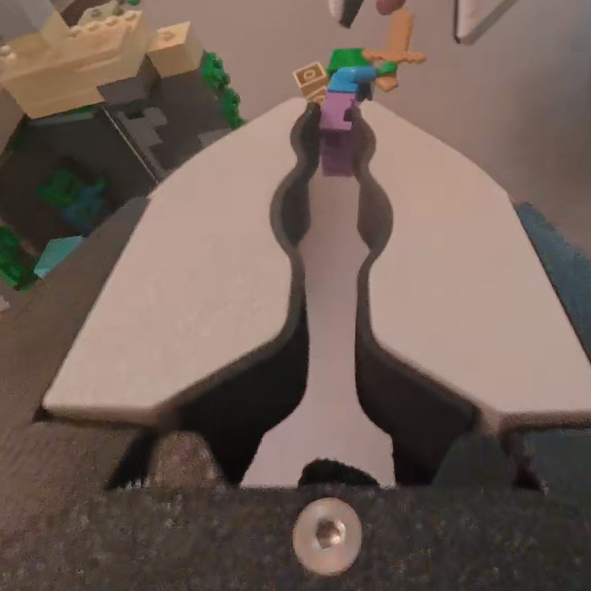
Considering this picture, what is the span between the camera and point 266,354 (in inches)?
2.90

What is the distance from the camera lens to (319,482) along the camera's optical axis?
7.57 inches

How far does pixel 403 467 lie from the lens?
0.188 m

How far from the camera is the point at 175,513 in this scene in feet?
0.190

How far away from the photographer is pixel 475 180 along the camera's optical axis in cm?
9.6

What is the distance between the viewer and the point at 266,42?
34.3 cm

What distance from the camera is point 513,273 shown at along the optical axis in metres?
0.081

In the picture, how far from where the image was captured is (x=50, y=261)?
220 mm

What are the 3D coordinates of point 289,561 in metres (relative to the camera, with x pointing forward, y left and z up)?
(0.055, 0.000, -0.021)

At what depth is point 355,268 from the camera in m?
0.230
